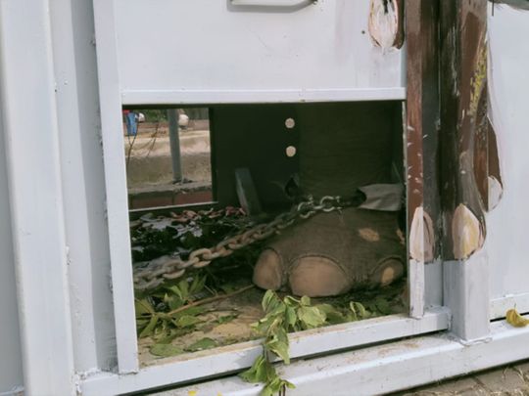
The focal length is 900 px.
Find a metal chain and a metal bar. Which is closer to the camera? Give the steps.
Metal chain: at (234, 242), depth ≈ 243.0 cm
Metal bar: at (259, 95), depth ≈ 187.3 cm
Depths: 187.3 < 243.0
Closer to the camera: metal bar
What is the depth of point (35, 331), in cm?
173.9
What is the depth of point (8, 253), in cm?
174.6
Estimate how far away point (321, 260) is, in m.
2.368
